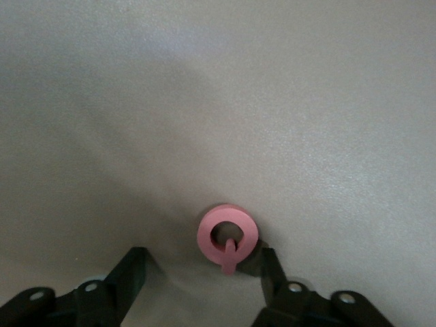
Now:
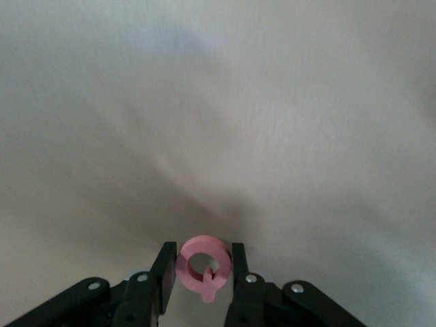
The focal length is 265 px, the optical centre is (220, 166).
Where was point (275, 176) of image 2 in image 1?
[275, 28]
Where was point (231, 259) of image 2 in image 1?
on the gripper
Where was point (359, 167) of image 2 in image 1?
[376, 15]
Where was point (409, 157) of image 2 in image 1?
out of view
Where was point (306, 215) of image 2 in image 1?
[315, 81]
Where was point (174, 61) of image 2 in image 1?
out of view
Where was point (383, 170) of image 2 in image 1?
[405, 18]
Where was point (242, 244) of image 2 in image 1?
on the gripper
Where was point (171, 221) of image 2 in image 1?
[146, 93]
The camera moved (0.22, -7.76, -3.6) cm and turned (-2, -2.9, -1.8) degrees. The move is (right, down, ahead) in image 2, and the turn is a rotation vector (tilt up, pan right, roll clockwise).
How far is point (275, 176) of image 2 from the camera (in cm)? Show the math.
In image 1: (275, 28)
Lens distortion: small
Without the rotation = (275, 28) rotated by (2, 2.9, 1.8) degrees = (295, 16)
Parallax in y = 16 - 176 = -160 px
Pixels from centre = 16 - 166 = -150 px
Depth = (focal length * move down - pixels from centre * move ahead) / parallax = (265 * (-7.76) - (-150) * (-3.6)) / (-160) = (-2056.4 - 540) / (-160) = -2596.4 / (-160) = 16.2 cm
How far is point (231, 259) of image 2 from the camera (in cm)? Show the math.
In image 1: it moves with the camera, so can't triangulate
Depth ≈ 14.3 cm
